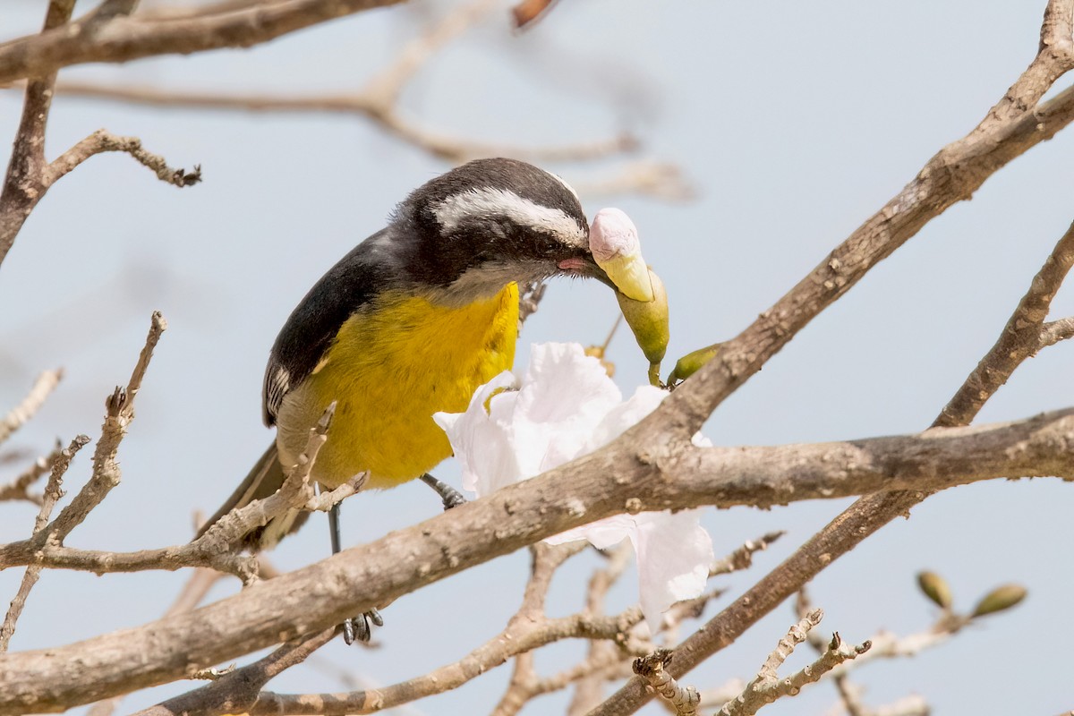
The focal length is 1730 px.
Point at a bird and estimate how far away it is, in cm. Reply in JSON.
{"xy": [409, 329], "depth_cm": 29.2}
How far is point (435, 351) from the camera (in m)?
0.292
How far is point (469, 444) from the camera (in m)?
0.200
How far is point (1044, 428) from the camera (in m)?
0.181
